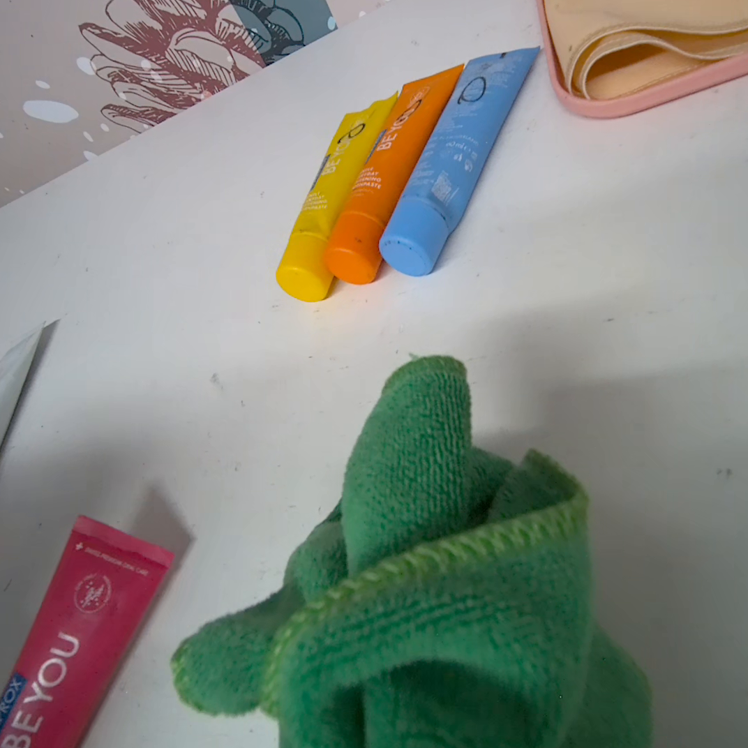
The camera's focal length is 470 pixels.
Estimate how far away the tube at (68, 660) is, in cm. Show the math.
Physical span ~ 3.6 cm
Edges: (25, 641), (113, 680)
Apparent span = sqrt((113 - 25)**2 + (680 - 641)**2) = 96 px
Depth = focal length * physical span / apparent span = 470 * 3.6 / 96 = 17.6 cm
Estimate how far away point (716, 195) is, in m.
0.159
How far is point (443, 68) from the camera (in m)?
0.293
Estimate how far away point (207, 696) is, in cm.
7.7
